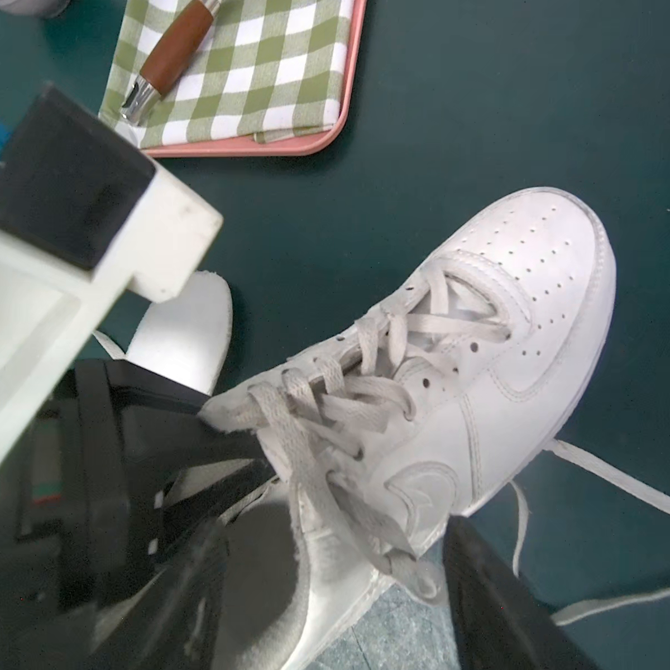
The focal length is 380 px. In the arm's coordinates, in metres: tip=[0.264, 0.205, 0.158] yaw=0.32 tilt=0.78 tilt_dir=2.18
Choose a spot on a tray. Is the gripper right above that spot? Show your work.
Tray: pixel (244, 152)
Spot straight below the gripper: (352, 517)
Offset right in the picture ≈ -0.099 m
Offset up in the picture ≈ 0.230 m
Picture right, in the arm's axes = (cos(yaw), sin(yaw)) = (cos(0.32), sin(0.32)) = (0.949, 0.315)
Picture up, in the arm's axes = (-sin(yaw), cos(yaw)) = (-0.315, 0.949)
Move = offset right × picture right + offset up × picture up = -0.099 × (0.949, 0.315) + 0.230 × (-0.315, 0.949) = (-0.166, 0.187) m
Goal = tip + move = (0.264, 0.205) + (-0.166, 0.187) = (0.098, 0.392) m
Distance to move = √((-0.166)² + 0.187²) = 0.250 m
Lined up (within 0.02 m)? 0.250 ≥ 0.02, so no
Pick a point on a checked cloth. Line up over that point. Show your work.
Checked cloth: pixel (244, 71)
Spot straight below the gripper: (352, 517)
Offset right in the picture ≈ -0.106 m
Offset up in the picture ≈ 0.311 m
Picture right, in the arm's axes = (cos(yaw), sin(yaw)) = (cos(0.32), sin(0.32)) = (0.949, 0.315)
Picture up, in the arm's axes = (-sin(yaw), cos(yaw)) = (-0.315, 0.949)
Move = offset right × picture right + offset up × picture up = -0.106 × (0.949, 0.315) + 0.311 × (-0.315, 0.949) = (-0.199, 0.262) m
Goal = tip + move = (0.264, 0.205) + (-0.199, 0.262) = (0.065, 0.467) m
Distance to move = √((-0.199)² + 0.262²) = 0.329 m
Lined up before moving (within 0.02 m)? 0.329 ≥ 0.02, so no
